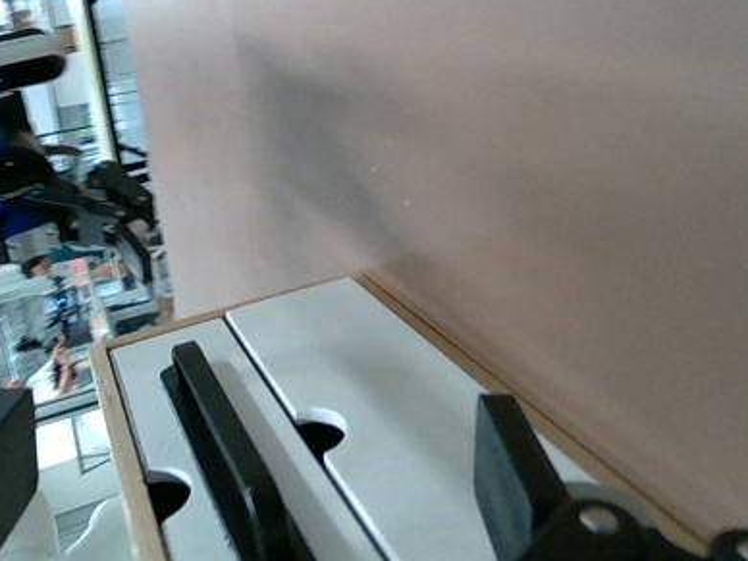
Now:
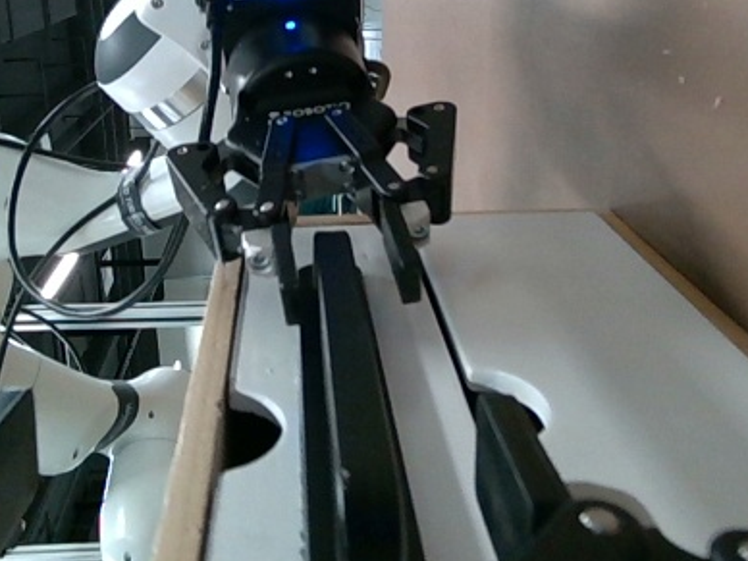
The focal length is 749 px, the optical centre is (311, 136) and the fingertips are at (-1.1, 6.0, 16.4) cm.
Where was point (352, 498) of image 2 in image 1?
[256, 500]
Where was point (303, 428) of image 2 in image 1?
[205, 479]
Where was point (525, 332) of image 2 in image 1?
[321, 377]
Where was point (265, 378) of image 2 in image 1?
[166, 456]
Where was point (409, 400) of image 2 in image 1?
[265, 442]
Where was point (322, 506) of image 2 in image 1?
[237, 514]
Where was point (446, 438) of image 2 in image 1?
[293, 462]
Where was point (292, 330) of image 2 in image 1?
[173, 418]
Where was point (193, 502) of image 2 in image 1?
[153, 542]
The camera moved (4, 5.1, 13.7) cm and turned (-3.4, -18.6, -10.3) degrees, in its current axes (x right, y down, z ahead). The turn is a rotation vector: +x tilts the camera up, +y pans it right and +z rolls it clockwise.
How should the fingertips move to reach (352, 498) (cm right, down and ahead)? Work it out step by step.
Match in image 1: (256, 500)
Lens distortion: small
With the camera's turn undone = (256, 500) rotated by (3.4, 18.6, 10.3) degrees = (439, 458)
Parallax in x = 439 − 352 = 87 px
Pixels from centre = 439 − 311 = 128 px
Depth = (focal length × move right − pixels from centre × move ahead) / parallax = (749 × 4 − 128 × 13.7) / 87 = (2996 − 1753.6) / 87 = 1242.4 / 87 = 14.3 cm
Right of the camera = (x − centre x) × depth / focal length = (352 − 311) × 14.3 / 749 = 0.8 cm
Down from the camera = (y − centre y) × depth / focal length = (498 − 136) × 14.3 / 749 = 6.9 cm
From the fingertips = (right, down, depth) − fingertips = (0.8, 6.9, 14.3) − (-1.1, 6.0, 16.4) = (1.9, 0.9, -2.1) cm
If I closed now, would that point be between the fingertips? yes
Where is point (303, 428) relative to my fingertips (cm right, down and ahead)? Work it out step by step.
Match in image 1: (205, 479)
Lens distortion: small
With the camera's turn undone = (205, 479) rotated by (3.4, 18.6, 10.3) degrees = (394, 423)
Parallax in x = 394 − 303 = 91 px
Pixels from centre = 394 − 311 = 83 px
Depth = (focal length × move right − pixels from centre × move ahead) / parallax = (749 × 4 − 83 × 13.7) / 91 = (2996 − 1137.1) / 91 = 1858.9 / 91 = 20.4 cm
Right of the camera = (x − centre x) × depth / focal length = (303 − 311) × 20.4 / 749 = -0.2 cm
Down from the camera = (y − centre y) × depth / focal length = (428 − 136) × 20.4 / 749 = 8.0 cm
From the fingertips = (right, down, depth) − fingertips = (-0.2, 8.0, 20.4) − (-1.1, 6.0, 16.4) = (0.9, 2.0, 4.0) cm
If I closed now, would that point be between the fingertips? no
